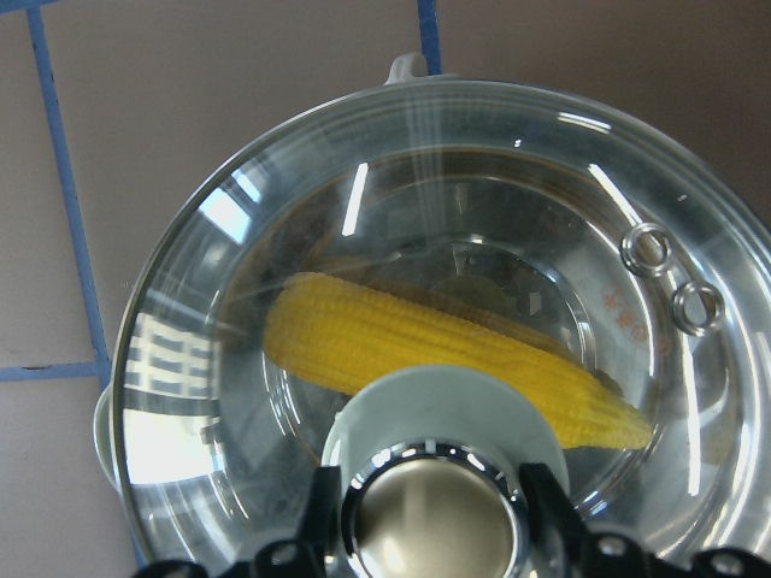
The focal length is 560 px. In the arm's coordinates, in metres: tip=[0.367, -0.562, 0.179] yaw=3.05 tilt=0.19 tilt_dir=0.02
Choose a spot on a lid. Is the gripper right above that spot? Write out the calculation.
Lid: pixel (407, 277)
Where the gripper would land: (430, 494)
Error right in the picture ≈ -0.022 m
Error up in the picture ≈ 0.052 m
Picture right, in the arm's axes = (cos(yaw), sin(yaw)) = (cos(3.05), sin(3.05)) = (-0.996, 0.091)
Picture up, in the arm's axes = (-sin(yaw), cos(yaw)) = (-0.091, -0.996)
Move = error right * picture right + error up * picture up = -0.022 * (-0.996, 0.091) + 0.052 * (-0.091, -0.996) = (0.017, -0.054) m
New position = tip + move = (0.367, -0.562) + (0.017, -0.054) = (0.384, -0.616) m
Distance to move = sqrt(0.017^2 + (-0.054)^2) = 0.057 m
Lined up (within 0.02 m)? 0.057 >= 0.02, so no
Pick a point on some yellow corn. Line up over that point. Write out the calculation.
Yellow corn: pixel (339, 334)
Where the gripper would land: (430, 494)
Error right in the picture ≈ -0.050 m
Error up in the picture ≈ 0.030 m
Picture right, in the arm's axes = (cos(yaw), sin(yaw)) = (cos(3.05), sin(3.05)) = (-0.996, 0.091)
Picture up, in the arm's axes = (-sin(yaw), cos(yaw)) = (-0.091, -0.996)
Move = error right * picture right + error up * picture up = -0.050 * (-0.996, 0.091) + 0.030 * (-0.091, -0.996) = (0.047, -0.034) m
New position = tip + move = (0.367, -0.562) + (0.047, -0.034) = (0.414, -0.596) m
Distance to move = sqrt(0.047^2 + (-0.034)^2) = 0.058 m
Lined up before moving (within 0.02 m)? 0.058 >= 0.02, so no
